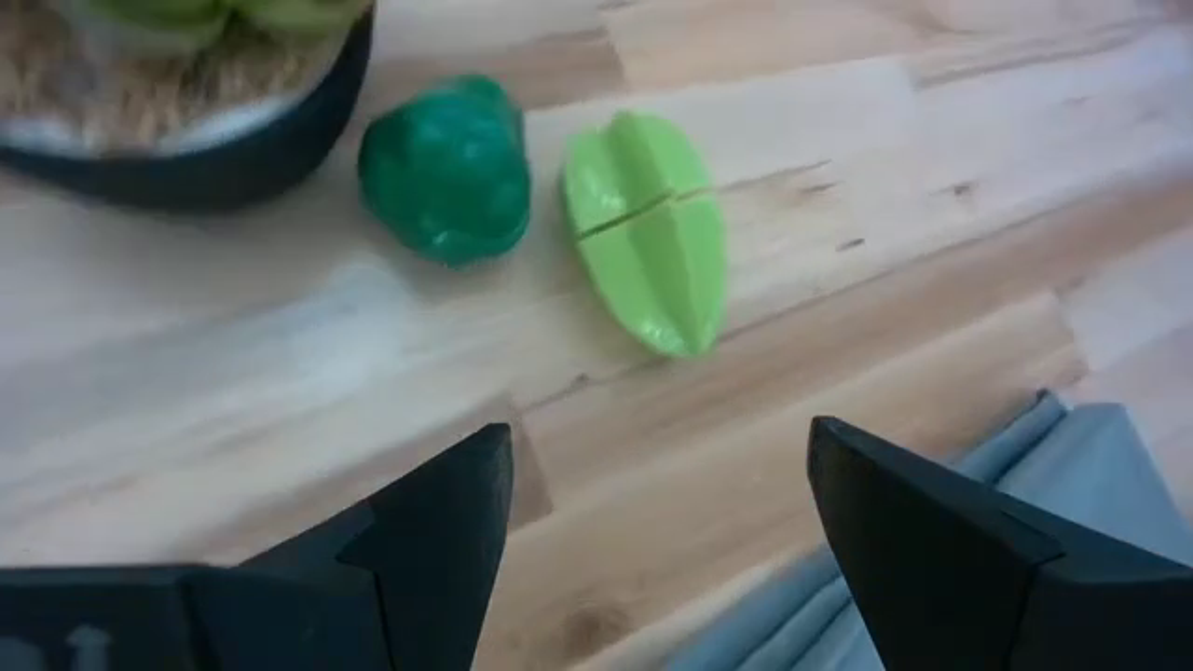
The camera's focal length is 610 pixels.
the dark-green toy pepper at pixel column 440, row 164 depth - 0.157 metres.
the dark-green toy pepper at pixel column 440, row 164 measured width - 0.046 metres.
